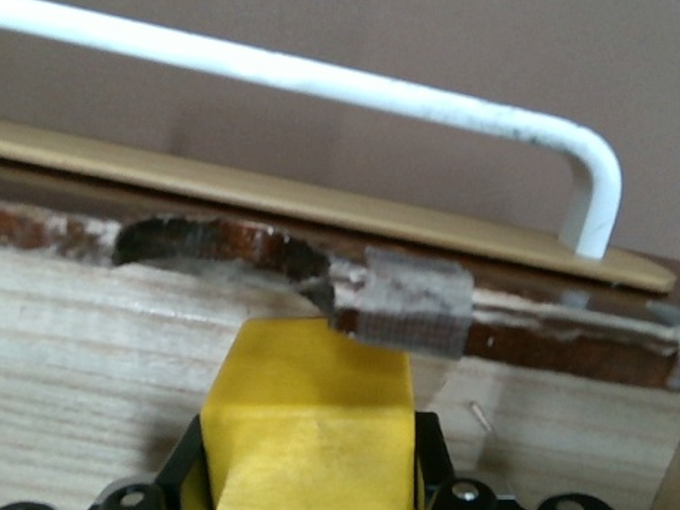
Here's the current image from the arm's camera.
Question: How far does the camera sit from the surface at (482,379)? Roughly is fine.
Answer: roughly 7 inches

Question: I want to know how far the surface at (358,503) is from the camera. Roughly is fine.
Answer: roughly 5 inches

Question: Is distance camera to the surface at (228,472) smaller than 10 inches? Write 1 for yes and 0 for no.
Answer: 1

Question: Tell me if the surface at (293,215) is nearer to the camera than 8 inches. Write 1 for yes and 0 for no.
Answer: 1

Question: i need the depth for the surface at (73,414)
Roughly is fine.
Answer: roughly 7 inches

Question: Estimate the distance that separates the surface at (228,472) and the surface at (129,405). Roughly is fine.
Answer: roughly 3 inches

